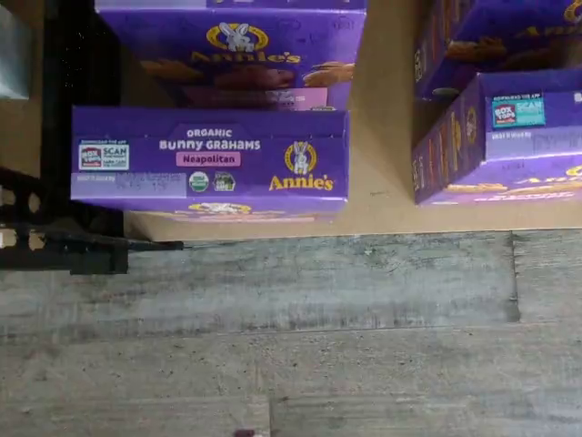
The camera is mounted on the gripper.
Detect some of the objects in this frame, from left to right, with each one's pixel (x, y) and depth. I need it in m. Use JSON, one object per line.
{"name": "purple snack box", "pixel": [185, 165], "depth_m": 0.268}
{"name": "purple snack box", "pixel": [278, 55], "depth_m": 0.325}
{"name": "brown cardboard sheet", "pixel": [386, 119], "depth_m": 0.470}
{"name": "purple snack box", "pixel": [460, 39], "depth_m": 0.343}
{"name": "purple snack box", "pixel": [508, 137], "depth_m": 0.266}

